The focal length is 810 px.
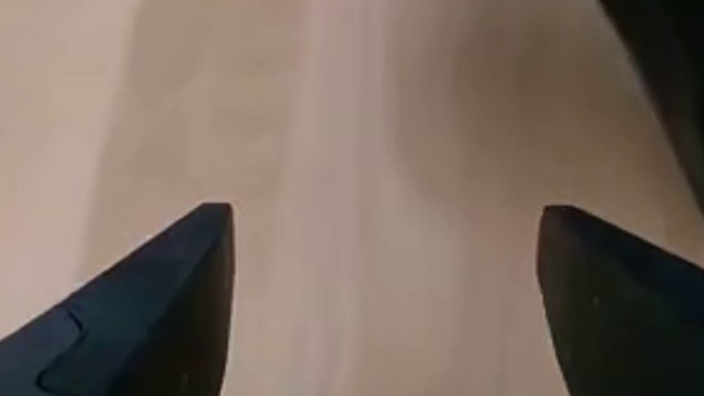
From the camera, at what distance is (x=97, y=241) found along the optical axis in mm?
195

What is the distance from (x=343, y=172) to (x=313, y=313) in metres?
0.036

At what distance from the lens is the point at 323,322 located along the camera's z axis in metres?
0.189

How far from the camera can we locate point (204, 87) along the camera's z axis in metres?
0.209

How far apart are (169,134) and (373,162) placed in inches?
2.07

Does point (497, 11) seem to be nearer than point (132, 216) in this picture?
No

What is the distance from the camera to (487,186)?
20.1 cm

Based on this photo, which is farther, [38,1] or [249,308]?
[38,1]

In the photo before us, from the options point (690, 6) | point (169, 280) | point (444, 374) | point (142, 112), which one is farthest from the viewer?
point (142, 112)

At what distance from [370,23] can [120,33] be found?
69 mm

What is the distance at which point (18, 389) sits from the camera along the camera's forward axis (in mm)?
61

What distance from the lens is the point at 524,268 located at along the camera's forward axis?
0.638 feet

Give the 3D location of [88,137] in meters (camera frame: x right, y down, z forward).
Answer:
(-0.069, -0.016, 0.204)

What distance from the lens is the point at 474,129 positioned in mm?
206

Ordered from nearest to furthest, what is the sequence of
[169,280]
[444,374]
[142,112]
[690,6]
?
[169,280]
[690,6]
[444,374]
[142,112]

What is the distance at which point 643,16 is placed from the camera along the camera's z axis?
168 millimetres

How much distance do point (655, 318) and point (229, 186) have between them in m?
0.136

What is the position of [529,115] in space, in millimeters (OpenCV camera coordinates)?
(45, -22, 207)

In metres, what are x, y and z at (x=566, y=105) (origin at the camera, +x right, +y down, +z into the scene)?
(0.055, -0.024, 0.209)

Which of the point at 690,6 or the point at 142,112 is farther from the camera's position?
the point at 142,112

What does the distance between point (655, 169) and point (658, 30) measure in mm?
50

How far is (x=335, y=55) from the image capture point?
213 mm
